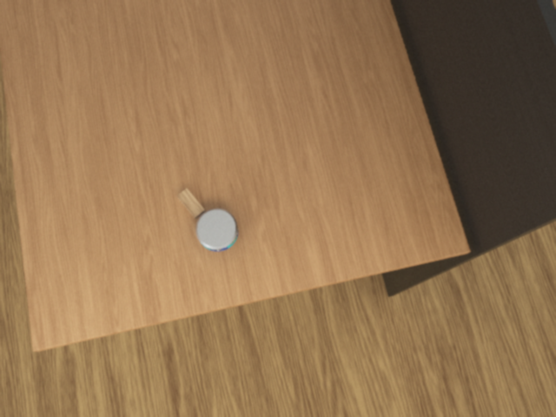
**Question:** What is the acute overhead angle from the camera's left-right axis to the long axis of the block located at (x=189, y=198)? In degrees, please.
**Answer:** 50

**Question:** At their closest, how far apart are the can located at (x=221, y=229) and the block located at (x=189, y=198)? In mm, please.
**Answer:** 8

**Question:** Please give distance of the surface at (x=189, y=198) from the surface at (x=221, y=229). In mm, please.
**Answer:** 101

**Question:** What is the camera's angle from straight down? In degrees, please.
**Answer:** 15

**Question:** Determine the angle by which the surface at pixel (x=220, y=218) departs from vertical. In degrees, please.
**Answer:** 90

